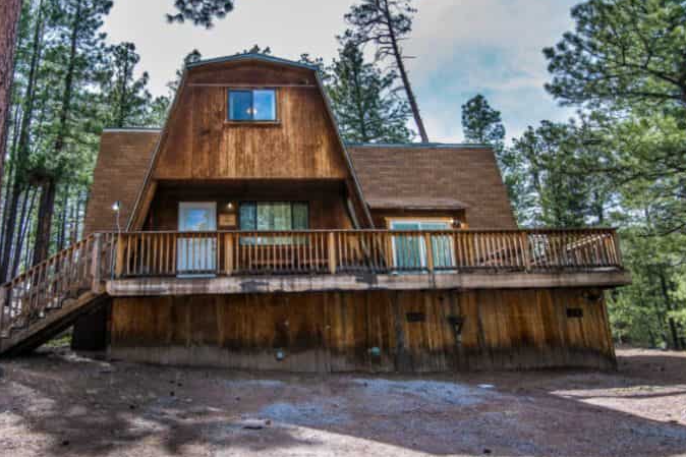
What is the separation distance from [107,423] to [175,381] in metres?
3.00

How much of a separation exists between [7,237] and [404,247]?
18.4 metres

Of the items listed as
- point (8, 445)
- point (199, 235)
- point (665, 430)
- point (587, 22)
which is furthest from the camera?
point (587, 22)

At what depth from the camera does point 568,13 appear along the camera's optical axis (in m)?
16.3

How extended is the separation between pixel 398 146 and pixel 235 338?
9210 millimetres

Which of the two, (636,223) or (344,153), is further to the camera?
(636,223)

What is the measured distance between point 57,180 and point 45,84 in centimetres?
449

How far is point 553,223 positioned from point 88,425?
2685 cm

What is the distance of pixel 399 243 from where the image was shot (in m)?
11.4

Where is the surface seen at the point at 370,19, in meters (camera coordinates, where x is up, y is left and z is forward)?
(11.27, -1.45, 25.69)

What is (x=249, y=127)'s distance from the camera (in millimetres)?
13018

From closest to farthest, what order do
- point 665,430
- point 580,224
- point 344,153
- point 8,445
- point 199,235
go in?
point 8,445, point 665,430, point 199,235, point 344,153, point 580,224

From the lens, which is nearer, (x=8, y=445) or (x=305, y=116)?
(x=8, y=445)

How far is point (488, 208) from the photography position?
630 inches

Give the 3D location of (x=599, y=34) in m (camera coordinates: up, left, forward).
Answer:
(6.12, -8.01, 15.52)

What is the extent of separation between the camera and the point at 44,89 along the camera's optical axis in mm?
20157

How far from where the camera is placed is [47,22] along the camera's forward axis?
69.1 ft

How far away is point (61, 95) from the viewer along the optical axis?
20.4m

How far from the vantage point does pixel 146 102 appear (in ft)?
86.9

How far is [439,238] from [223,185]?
6039 millimetres

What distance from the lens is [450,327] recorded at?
12.0 metres

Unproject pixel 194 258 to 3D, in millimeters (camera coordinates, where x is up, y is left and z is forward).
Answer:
(-664, 3375, 10615)

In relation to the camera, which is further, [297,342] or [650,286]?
[650,286]
